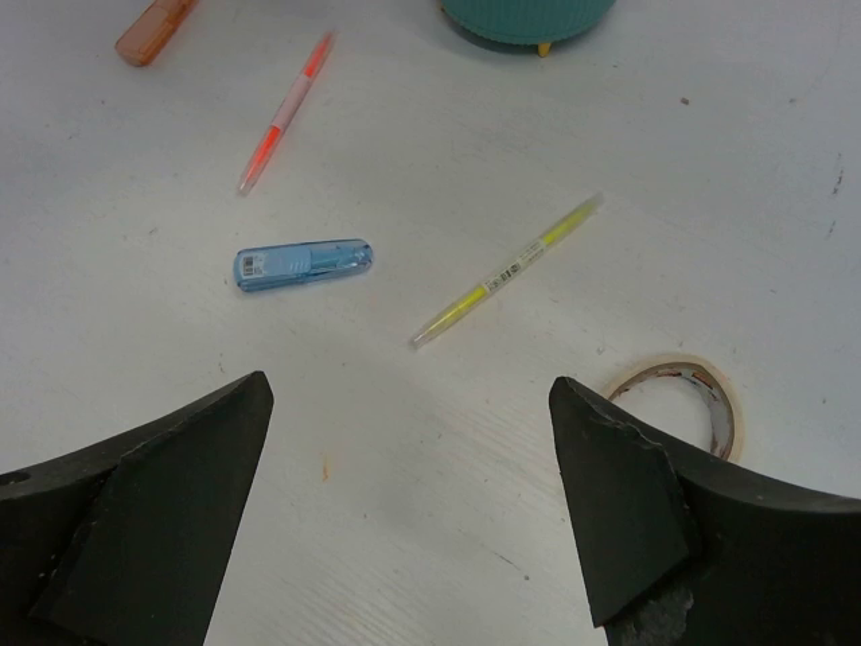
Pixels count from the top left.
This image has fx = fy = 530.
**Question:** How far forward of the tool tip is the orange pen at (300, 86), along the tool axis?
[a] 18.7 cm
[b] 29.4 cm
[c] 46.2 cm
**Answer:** [b]

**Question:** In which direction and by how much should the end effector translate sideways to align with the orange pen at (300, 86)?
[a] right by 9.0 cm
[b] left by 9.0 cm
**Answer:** [b]

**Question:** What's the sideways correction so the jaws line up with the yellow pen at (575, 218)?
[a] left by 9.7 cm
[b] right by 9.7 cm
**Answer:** [b]

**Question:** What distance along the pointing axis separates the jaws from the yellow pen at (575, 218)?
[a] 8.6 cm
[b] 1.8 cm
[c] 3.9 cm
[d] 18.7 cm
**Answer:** [d]

